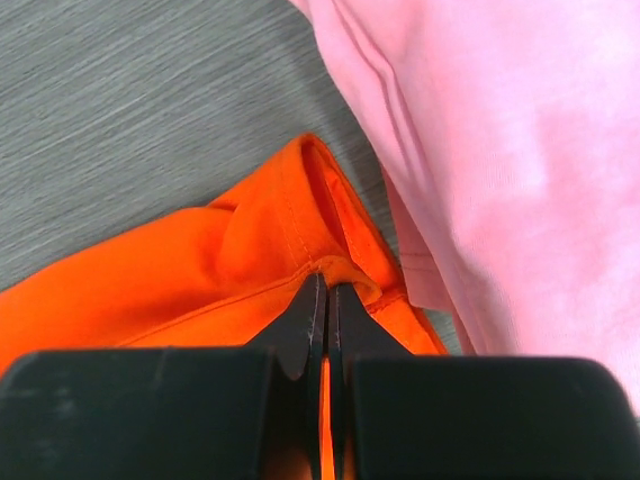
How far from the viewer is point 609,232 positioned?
0.334ft

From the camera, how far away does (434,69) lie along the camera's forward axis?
112 mm

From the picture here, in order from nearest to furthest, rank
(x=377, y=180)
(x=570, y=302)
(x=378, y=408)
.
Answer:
1. (x=378, y=408)
2. (x=570, y=302)
3. (x=377, y=180)

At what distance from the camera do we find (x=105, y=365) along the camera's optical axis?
3.5cm

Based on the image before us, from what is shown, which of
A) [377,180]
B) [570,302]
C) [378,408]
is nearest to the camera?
[378,408]

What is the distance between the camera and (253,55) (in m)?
0.211

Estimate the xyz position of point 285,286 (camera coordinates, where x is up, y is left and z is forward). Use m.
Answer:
(-0.019, 0.014, 0.185)

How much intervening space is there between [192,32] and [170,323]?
0.142 m

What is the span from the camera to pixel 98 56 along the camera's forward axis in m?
0.221

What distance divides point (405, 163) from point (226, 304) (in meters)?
0.111

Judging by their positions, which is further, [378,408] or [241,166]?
[241,166]

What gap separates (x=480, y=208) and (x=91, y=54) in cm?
20.8

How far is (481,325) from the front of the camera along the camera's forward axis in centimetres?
12.3

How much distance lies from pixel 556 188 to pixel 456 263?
34 mm

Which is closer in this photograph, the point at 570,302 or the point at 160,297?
the point at 570,302

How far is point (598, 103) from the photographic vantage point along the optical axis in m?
0.103

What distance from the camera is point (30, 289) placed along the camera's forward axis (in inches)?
9.31

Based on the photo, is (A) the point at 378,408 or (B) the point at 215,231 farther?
(B) the point at 215,231

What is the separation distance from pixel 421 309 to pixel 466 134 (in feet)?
0.388

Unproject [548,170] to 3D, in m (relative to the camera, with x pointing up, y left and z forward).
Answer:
(0.017, -0.057, 0.107)

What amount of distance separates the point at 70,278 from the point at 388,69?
196 mm

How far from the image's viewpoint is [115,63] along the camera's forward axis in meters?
0.220

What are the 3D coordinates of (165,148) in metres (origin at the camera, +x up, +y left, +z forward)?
(0.046, 0.078, 0.224)
